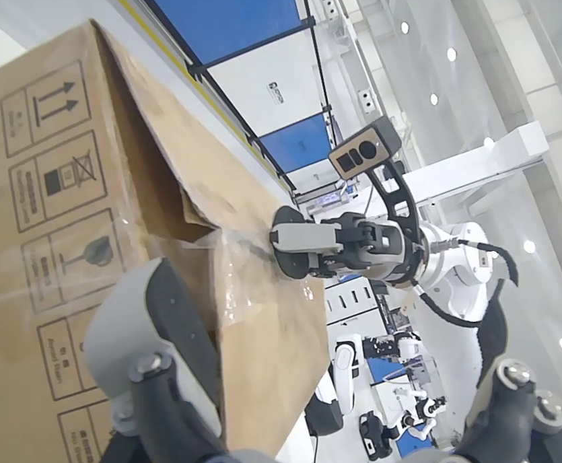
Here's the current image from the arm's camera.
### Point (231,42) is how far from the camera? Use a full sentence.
The camera sees point (231,42) at a depth of 2.67m.

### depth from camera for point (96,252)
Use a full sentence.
Relative to the camera, point (96,252) sits at a depth of 0.14m.

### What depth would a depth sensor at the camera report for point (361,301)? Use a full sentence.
Point (361,301) has a depth from the camera of 2.79m.

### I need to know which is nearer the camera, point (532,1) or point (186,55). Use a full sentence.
Comparing point (532,1) with point (186,55), the nearer to the camera is point (186,55).

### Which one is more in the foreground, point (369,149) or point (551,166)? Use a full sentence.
In the comparison between point (369,149) and point (551,166), the closer to the camera is point (369,149).

